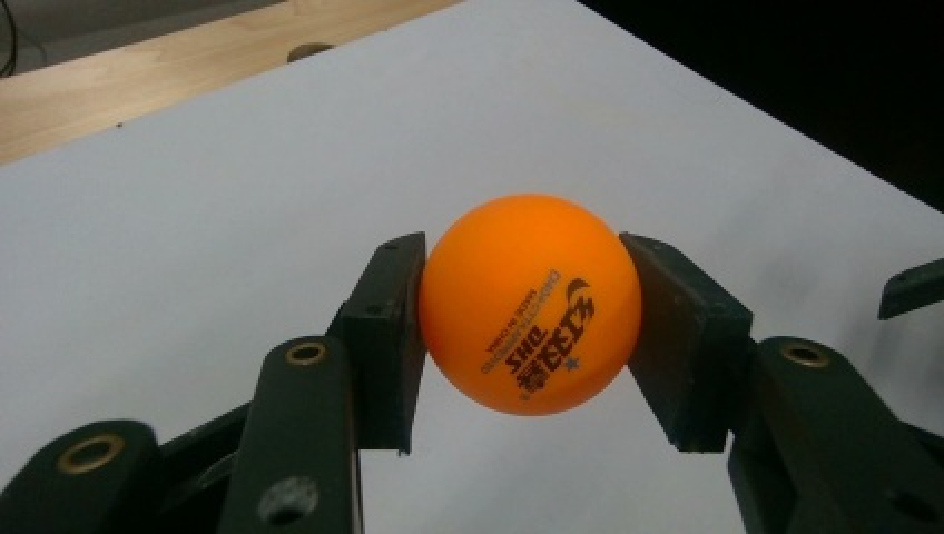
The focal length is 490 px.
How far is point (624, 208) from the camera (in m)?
0.311
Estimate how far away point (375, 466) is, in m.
0.195
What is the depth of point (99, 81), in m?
0.321
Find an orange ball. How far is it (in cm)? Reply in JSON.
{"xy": [528, 285], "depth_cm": 8.1}
